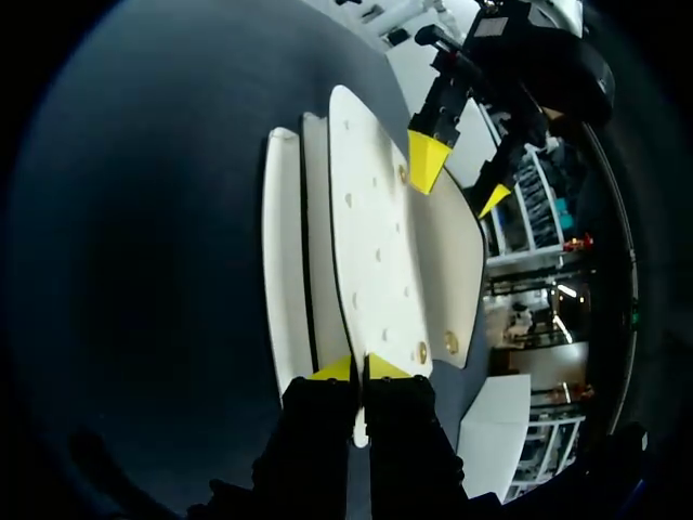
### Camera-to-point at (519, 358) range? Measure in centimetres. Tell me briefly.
Around 287.4 centimetres.

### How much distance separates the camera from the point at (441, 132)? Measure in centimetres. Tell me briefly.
Approximately 12.1 centimetres.

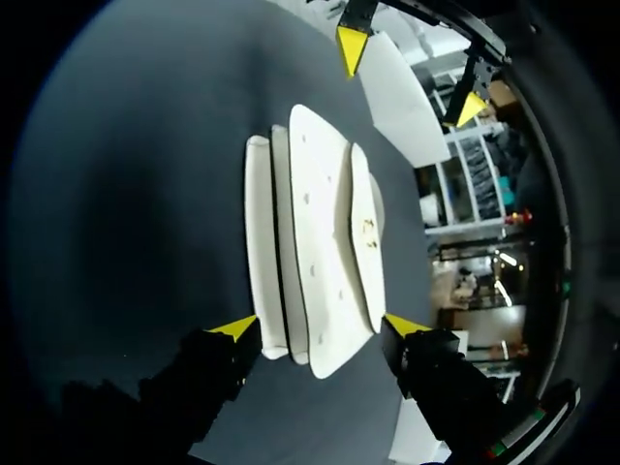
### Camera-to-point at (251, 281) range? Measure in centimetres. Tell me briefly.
Around 15.1 centimetres.

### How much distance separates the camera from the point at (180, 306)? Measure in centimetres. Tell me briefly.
Approximately 10.8 centimetres.

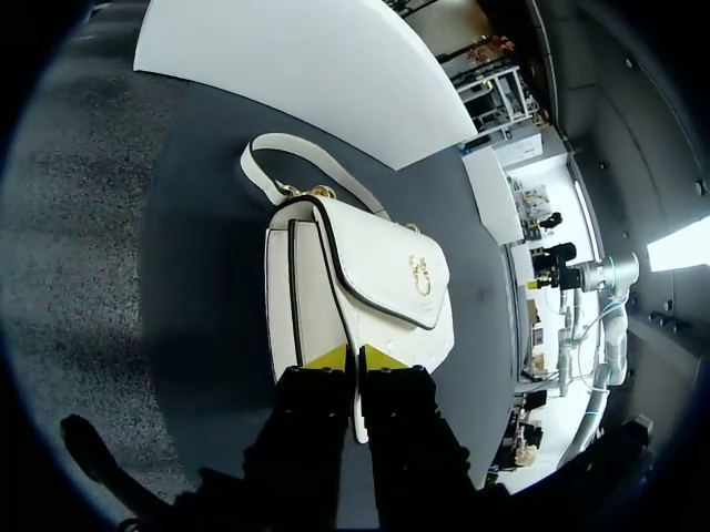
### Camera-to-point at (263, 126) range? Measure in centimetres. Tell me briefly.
Around 18.9 centimetres.

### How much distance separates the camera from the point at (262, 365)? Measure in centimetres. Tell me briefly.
Approximately 15.0 centimetres.

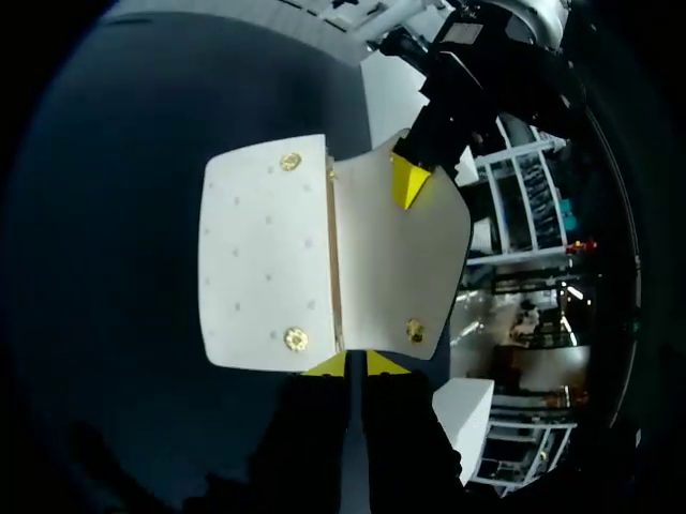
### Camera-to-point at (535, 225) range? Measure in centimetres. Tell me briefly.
Around 176.8 centimetres.

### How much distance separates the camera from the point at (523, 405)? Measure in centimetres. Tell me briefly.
Approximately 187.7 centimetres.

